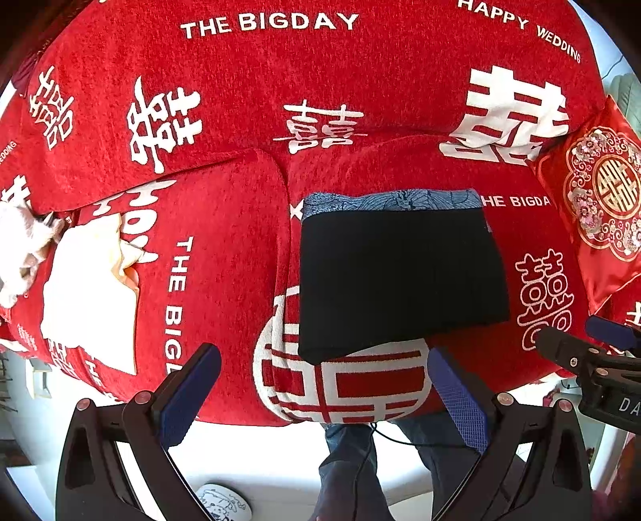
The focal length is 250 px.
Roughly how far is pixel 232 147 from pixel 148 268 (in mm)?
296

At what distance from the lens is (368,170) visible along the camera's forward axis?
16.66 inches

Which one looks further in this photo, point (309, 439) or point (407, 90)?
point (309, 439)

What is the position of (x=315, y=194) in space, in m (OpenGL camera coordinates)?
(-0.010, 0.106, -0.325)

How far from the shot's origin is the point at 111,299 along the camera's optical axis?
34.4 centimetres

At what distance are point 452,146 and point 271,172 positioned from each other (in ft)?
1.326

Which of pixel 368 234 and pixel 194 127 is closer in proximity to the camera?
pixel 368 234

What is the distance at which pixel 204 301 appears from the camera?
36.2 centimetres

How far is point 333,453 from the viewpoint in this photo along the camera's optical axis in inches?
17.24

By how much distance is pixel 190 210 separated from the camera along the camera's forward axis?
16.81 inches

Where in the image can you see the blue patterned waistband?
(400, 200)

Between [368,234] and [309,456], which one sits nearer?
[368,234]

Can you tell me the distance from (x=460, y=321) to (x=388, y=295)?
0.317ft

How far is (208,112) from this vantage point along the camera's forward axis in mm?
365

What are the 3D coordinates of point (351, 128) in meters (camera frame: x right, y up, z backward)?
(0.057, 0.291, -0.435)

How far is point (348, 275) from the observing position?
288 millimetres

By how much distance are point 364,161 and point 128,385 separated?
632mm

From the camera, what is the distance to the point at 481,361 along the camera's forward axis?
0.314m
